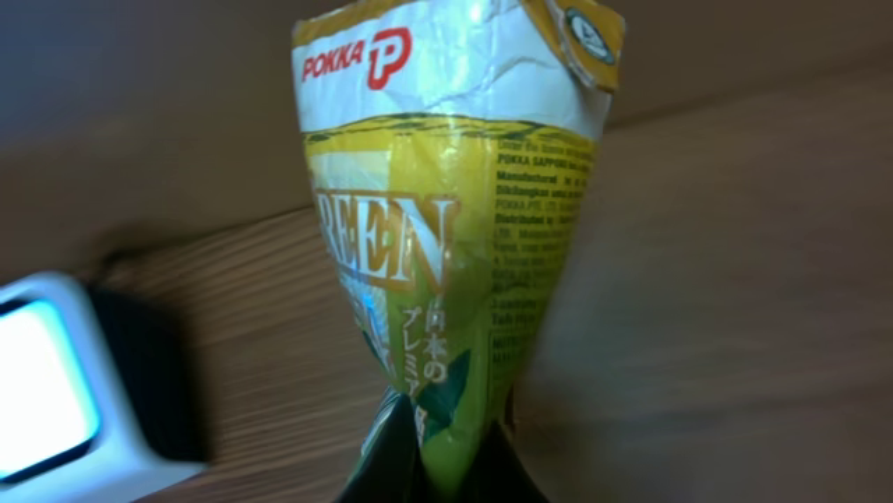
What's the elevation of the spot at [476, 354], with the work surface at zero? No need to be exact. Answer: About 19 centimeters.
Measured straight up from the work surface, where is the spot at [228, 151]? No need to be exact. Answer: About 7 centimeters.
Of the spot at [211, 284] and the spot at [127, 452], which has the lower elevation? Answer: The spot at [211, 284].
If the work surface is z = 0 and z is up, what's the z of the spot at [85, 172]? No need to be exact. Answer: About 9 centimeters.
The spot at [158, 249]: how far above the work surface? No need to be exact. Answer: About 0 centimeters.
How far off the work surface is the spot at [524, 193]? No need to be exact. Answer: About 19 centimeters.
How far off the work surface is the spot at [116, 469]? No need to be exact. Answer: About 6 centimeters.
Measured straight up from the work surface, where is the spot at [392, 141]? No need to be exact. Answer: About 20 centimeters.
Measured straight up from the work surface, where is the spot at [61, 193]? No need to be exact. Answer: About 8 centimeters.
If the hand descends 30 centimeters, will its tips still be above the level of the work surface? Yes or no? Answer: No.
